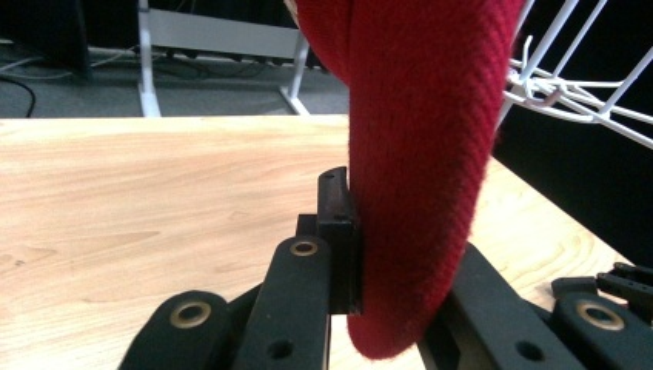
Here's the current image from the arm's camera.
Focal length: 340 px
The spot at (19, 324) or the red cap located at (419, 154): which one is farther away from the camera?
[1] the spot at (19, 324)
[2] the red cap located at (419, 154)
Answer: 1
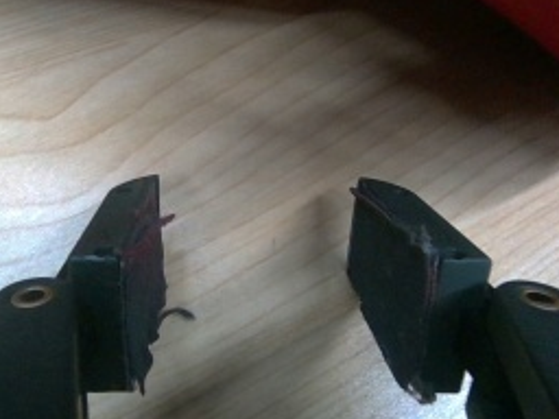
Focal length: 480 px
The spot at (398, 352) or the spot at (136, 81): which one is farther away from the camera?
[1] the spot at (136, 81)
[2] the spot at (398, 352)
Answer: 1
